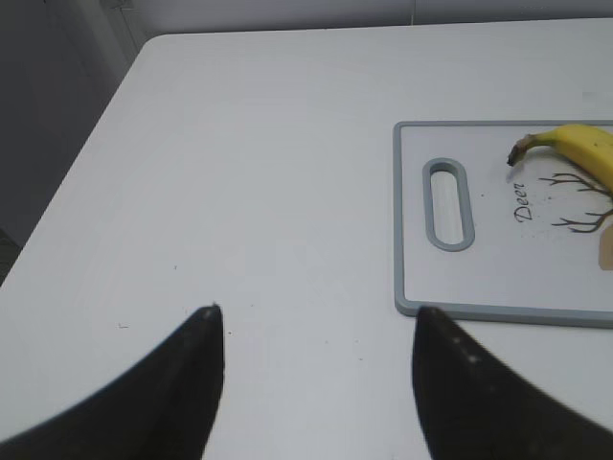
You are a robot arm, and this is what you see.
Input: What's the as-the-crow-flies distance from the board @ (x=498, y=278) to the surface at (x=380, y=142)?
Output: 7.6 inches.
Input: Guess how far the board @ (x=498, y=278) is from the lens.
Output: 14.8 inches.
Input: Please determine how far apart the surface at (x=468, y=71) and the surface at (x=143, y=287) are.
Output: 17.1 inches.
